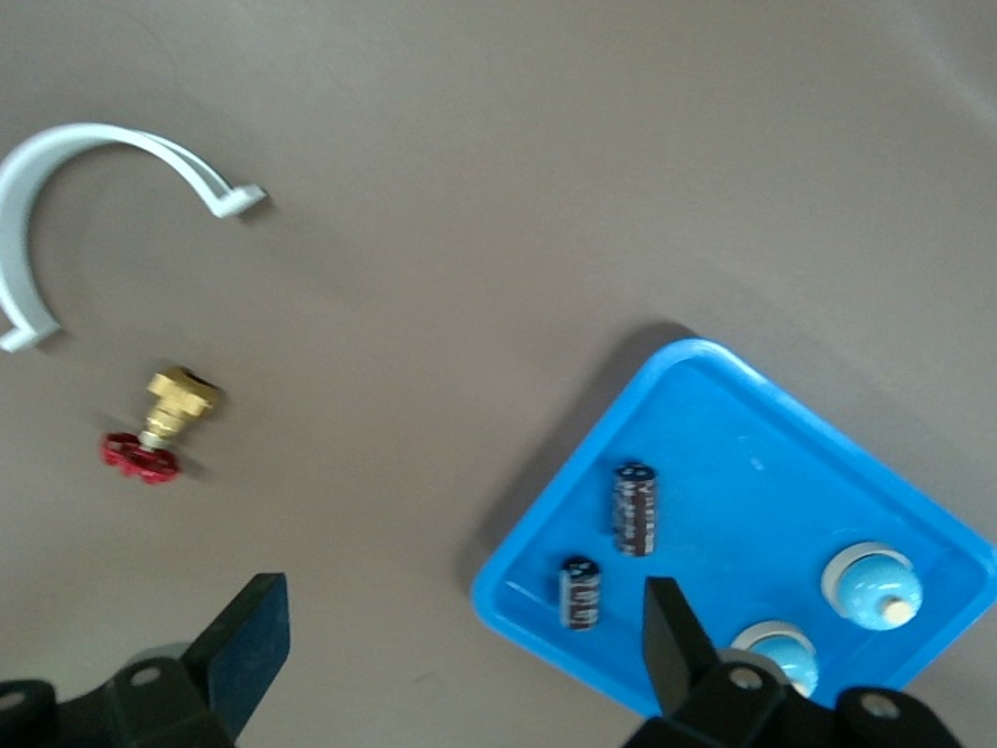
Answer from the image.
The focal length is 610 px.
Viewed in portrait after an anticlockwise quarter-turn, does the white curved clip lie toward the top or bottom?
Bottom
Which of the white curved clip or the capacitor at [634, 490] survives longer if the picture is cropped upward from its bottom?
The white curved clip
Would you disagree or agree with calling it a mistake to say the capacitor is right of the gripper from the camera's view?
Disagree
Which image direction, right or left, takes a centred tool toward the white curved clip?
Left
